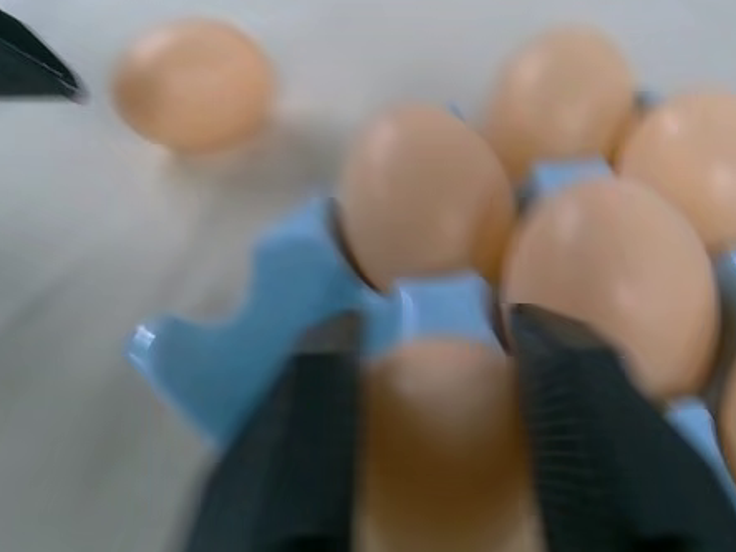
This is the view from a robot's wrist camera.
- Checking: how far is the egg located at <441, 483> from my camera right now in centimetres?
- Around 8.5 cm.
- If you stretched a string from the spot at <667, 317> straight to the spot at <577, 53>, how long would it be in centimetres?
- Looks like 8.2 cm.
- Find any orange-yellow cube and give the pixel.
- I can't spot any orange-yellow cube.
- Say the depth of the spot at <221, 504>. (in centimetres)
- It's 6.7 cm away.
